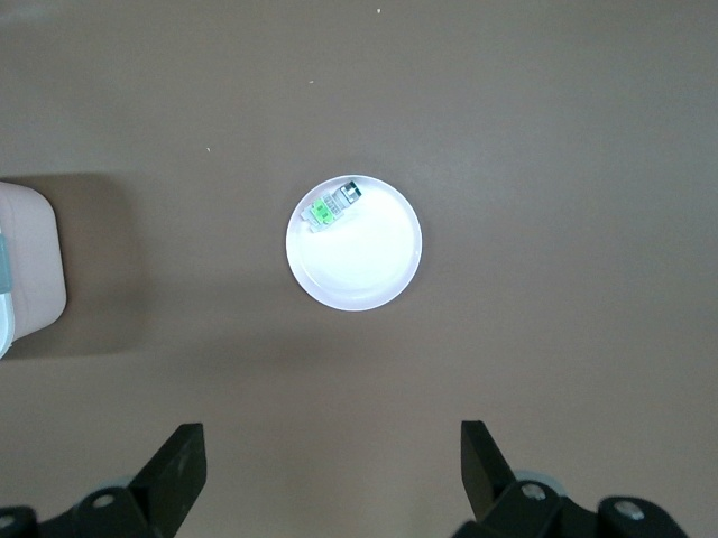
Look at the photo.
To fit around the pale pink plate, the fingers should spread 7.4 inches.
The estimated depth of the pale pink plate from the camera is 23.9 inches.
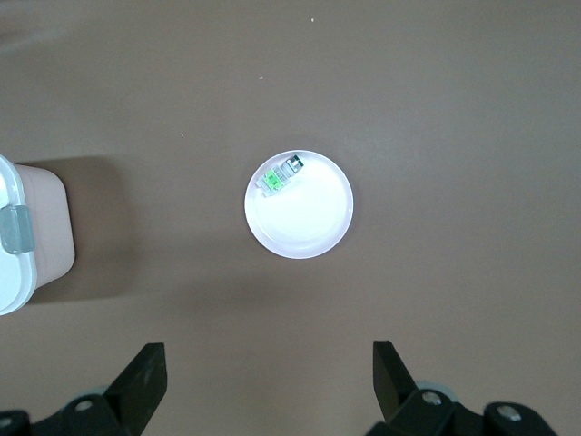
To fit around the pink plate, the fingers should spread 7.3 inches.
The estimated depth of the pink plate from the camera is 24.2 inches.
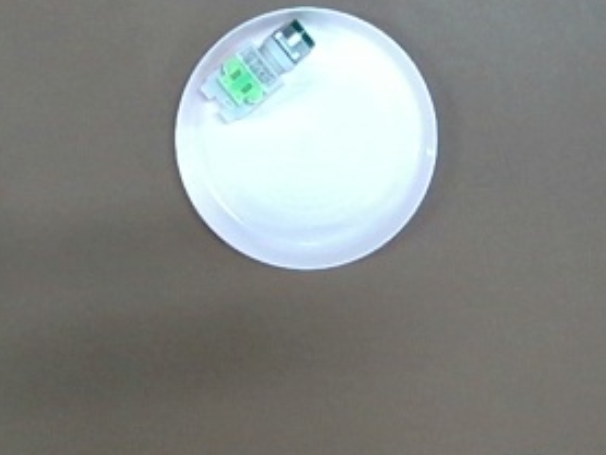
The estimated depth of the pink plate from the camera is 24.1 inches.
